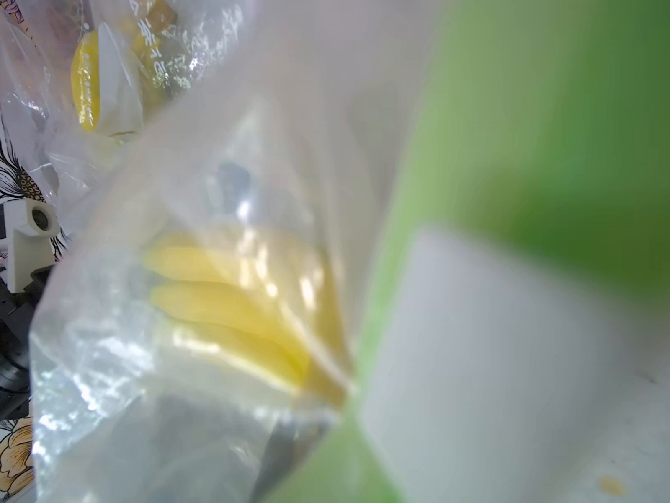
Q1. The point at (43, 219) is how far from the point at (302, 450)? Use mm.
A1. Roughly 310 mm in a straight line.

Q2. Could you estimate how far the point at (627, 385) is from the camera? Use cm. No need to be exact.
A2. Estimated at 12 cm.

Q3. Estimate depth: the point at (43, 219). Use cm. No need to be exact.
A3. The point at (43, 219) sits about 24 cm away.

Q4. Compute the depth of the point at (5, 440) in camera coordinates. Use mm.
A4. I'd estimate 485 mm.

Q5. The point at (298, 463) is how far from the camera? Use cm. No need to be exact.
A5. Depth: 15 cm.

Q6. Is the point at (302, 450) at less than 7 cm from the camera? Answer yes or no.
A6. No.

